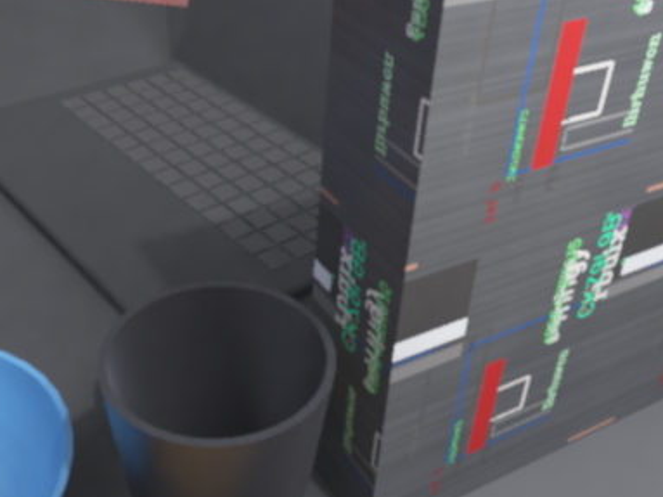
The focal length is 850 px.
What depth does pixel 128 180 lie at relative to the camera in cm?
55.8

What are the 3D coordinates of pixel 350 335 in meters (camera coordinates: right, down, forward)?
(0.007, 0.033, 0.326)

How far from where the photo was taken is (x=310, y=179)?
57.3 cm

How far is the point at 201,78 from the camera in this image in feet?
2.274

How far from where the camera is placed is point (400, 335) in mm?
297

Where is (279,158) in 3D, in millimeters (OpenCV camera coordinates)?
(-37, -63, 593)

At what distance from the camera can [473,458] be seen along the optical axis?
37.2cm

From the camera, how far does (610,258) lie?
34.3cm

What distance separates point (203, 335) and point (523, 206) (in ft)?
0.419

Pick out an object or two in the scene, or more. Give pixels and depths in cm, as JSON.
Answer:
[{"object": "cup", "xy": [217, 388], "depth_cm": 33.9}, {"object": "box", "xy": [560, 103], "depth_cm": 27.5}]

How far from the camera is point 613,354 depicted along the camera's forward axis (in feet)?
1.275

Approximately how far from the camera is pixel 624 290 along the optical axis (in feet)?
1.189
